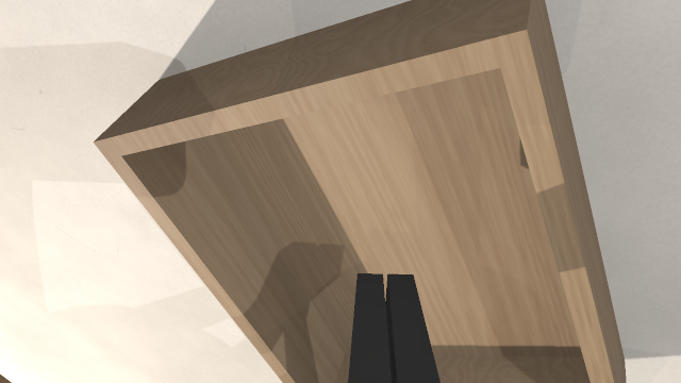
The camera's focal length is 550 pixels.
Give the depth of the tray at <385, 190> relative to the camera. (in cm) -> 14.5 cm
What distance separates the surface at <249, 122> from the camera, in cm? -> 10.9 cm
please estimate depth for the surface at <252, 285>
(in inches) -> 6.4 in
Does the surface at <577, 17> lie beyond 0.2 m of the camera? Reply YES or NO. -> NO
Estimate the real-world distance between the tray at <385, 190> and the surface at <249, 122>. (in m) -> 0.049 m
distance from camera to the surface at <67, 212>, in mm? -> 204 mm
